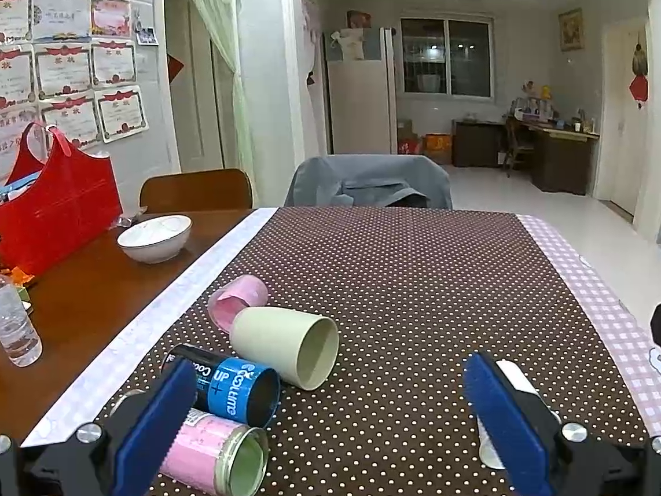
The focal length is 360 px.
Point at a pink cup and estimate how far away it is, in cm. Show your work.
Pixel: (244, 292)
Edges: (211, 319), (262, 281)
Size in the image = sqrt((262 - 211)**2 + (319 - 281)**2) = 64 px
Physical size ~ 8.6 cm
Distance = focal length * physical size / size in the image = 360 * 8.6 / 64 = 48.4 cm
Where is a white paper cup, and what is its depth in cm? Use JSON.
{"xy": [292, 342], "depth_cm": 33.1}
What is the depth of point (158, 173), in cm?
145.0
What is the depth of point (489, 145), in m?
4.252
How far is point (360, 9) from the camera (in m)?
3.891
